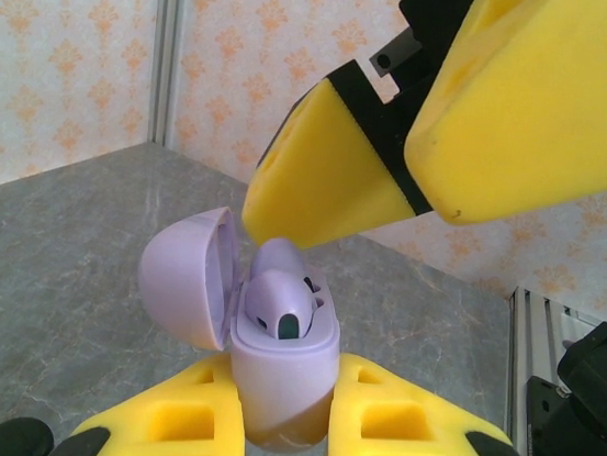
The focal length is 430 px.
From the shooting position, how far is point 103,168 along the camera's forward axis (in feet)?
2.298

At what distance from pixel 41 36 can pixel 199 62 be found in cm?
27.7

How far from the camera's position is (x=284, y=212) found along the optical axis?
0.133m

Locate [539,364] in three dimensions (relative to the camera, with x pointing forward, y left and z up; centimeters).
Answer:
(55.1, -29.3, -16.9)

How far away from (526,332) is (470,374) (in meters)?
0.151

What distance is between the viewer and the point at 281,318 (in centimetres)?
7.3

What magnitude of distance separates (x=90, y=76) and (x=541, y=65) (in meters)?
0.774

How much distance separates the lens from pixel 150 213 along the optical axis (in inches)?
24.45

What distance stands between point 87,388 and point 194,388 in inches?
13.92

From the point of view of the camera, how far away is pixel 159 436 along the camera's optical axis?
0.219 feet

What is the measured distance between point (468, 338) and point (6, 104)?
0.702 m

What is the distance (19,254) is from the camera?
478 mm

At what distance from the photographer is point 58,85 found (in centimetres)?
64.1

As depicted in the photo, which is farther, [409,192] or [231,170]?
[231,170]

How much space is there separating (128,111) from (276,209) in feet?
2.523

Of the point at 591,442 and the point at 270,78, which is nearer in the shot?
the point at 591,442

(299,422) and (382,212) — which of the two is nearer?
(299,422)

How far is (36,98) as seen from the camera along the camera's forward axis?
618 millimetres

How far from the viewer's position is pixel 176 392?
0.071 meters

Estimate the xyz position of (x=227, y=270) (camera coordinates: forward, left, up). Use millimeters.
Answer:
(92, 16, -9)

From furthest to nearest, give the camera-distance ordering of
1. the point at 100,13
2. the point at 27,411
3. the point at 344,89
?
the point at 100,13, the point at 27,411, the point at 344,89

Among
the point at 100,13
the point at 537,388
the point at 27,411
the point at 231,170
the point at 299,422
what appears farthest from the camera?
the point at 231,170

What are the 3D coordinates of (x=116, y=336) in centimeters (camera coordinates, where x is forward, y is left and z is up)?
(41.8, 18.5, -10.8)
